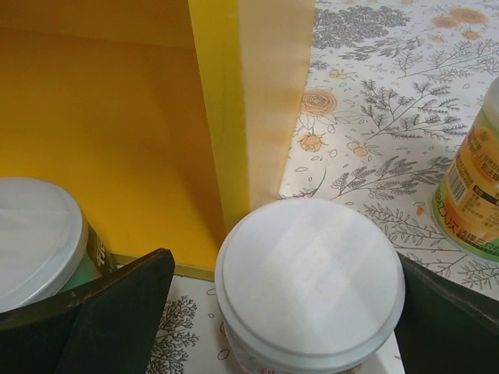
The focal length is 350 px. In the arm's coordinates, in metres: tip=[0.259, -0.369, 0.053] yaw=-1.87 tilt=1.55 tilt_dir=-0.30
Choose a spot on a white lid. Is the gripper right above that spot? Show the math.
White lid: at (310, 280)
Where the gripper would land: (272, 262)
Error right in the picture ≈ 0.011 m
Error up in the picture ≈ -0.024 m
Picture right, in the arm's axes = (cos(yaw), sin(yaw)) = (cos(-1.87), sin(-1.87)) = (-0.295, -0.956)
Picture up, in the arm's axes = (-sin(yaw), cos(yaw)) = (0.956, -0.295)
Move = error right * picture right + error up * picture up = 0.011 * (-0.295, -0.956) + (-0.024) * (0.956, -0.295) = (-0.026, -0.003) m
New position = tip + move = (0.259, -0.369) + (-0.026, -0.003) = (0.233, -0.372) m
Distance to move = sqrt((-0.026)^2 + (-0.003)^2) = 0.026 m
Lined up (within 0.02 m)? 0.026 >= 0.02, so no
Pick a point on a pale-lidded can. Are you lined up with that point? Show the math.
Pale-lidded can: at (498, 199)
Where the gripper would land: (272, 262)
Error right in the picture ≈ 0.115 m
Error up in the picture ≈ 0.039 m
Picture right, in the arm's axes = (cos(yaw), sin(yaw)) = (cos(-1.87), sin(-1.87)) = (-0.295, -0.956)
Picture up, in the arm's axes = (-sin(yaw), cos(yaw)) = (0.956, -0.295)
Move = error right * picture right + error up * picture up = 0.115 * (-0.295, -0.956) + 0.039 * (0.956, -0.295) = (0.003, -0.121) m
New position = tip + move = (0.259, -0.369) + (0.003, -0.121) = (0.262, -0.490) m
Distance to move = sqrt(0.003^2 + (-0.121)^2) = 0.121 m
Lined up (within 0.02 m)? 0.121 >= 0.02, so no
